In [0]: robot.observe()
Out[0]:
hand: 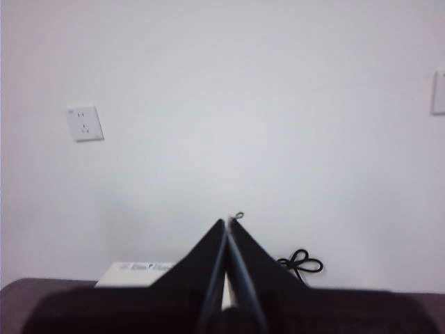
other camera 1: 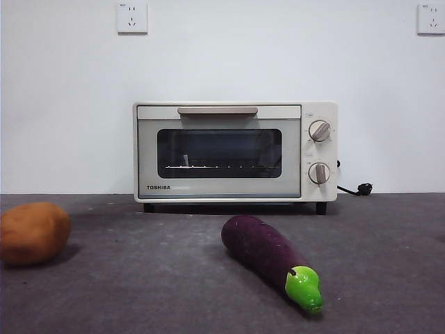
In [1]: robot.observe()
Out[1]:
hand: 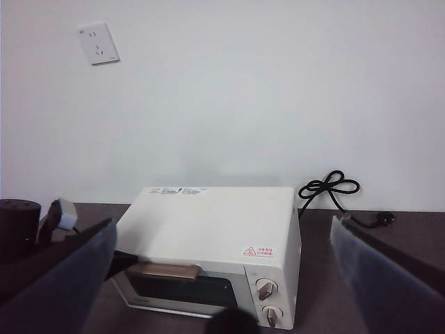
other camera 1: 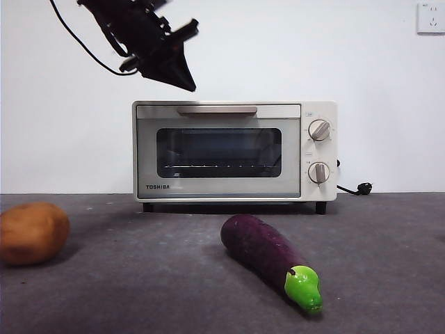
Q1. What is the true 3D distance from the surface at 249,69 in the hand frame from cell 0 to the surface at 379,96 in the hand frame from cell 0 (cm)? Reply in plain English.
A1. Approximately 28.7 centimeters.

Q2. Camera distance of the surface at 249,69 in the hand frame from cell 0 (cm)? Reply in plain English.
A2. I'd say 69.9 centimeters.

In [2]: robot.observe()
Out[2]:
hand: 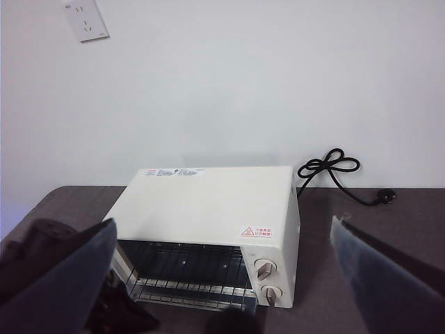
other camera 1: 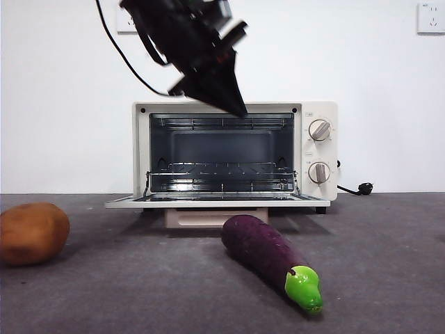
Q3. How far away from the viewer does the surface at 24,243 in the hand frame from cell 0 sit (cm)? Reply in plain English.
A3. Somewhere near 98.0 centimeters.

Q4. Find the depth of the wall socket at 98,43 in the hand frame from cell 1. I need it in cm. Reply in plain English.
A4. The wall socket at 98,43 in the hand frame from cell 1 sits about 73.1 centimeters away.

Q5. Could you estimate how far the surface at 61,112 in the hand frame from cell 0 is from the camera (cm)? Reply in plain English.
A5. Approximately 80.4 centimeters.

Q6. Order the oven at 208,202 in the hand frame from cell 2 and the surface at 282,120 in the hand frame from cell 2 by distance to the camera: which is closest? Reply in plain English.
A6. The oven at 208,202 in the hand frame from cell 2 sits closer.

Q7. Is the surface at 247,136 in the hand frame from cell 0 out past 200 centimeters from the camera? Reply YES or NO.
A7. NO.

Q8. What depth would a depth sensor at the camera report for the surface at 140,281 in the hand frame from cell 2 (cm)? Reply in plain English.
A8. Roughly 64.7 centimeters from the viewpoint.

